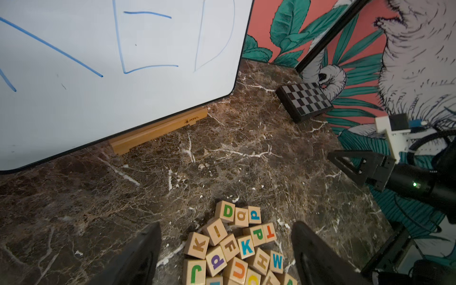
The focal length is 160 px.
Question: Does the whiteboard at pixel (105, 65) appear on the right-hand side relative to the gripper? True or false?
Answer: False

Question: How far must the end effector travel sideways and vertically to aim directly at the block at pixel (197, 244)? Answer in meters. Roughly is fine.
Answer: 0.04 m to the left, 0.17 m down

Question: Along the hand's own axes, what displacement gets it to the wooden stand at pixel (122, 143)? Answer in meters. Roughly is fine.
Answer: 0.16 m to the left, 0.03 m down, 0.16 m forward

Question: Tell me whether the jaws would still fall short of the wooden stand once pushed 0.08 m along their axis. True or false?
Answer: True

